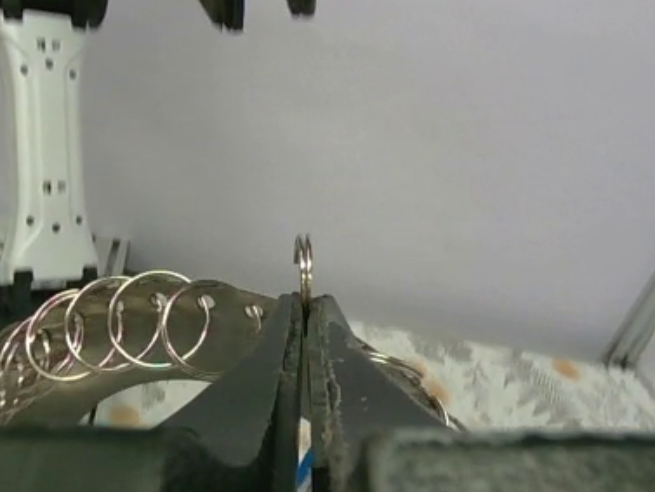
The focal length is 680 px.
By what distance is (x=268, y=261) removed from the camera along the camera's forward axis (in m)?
0.867

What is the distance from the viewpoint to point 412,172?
2.730 feet

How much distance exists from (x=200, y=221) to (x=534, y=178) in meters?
0.419

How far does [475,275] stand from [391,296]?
0.379 feet

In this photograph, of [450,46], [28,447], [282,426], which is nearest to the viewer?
[28,447]

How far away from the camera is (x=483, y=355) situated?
0.875m

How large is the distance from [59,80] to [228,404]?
45.8 cm

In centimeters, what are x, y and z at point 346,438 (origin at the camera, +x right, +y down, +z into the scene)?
(0.2, 2.0, 7.3)

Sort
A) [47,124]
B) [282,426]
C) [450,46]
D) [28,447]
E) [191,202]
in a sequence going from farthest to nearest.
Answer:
[191,202], [450,46], [47,124], [282,426], [28,447]

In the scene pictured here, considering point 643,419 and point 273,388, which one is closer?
point 273,388

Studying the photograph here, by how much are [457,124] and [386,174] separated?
103 millimetres

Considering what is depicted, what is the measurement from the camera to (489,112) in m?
0.805

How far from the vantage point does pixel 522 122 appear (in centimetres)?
81.7

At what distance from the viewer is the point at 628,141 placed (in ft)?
2.786

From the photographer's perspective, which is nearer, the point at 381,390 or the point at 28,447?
the point at 28,447

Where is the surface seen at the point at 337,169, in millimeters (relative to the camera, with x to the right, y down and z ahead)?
(12, -92, 816)

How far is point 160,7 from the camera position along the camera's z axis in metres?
0.694

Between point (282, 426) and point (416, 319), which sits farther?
point (416, 319)

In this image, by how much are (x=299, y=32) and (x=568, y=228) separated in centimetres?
44.3

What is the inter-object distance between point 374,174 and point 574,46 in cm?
27.2

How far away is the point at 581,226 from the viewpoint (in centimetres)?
90.5

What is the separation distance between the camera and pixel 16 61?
466 mm

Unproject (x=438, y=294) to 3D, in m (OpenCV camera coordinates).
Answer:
(0.150, 0.066, 0.931)
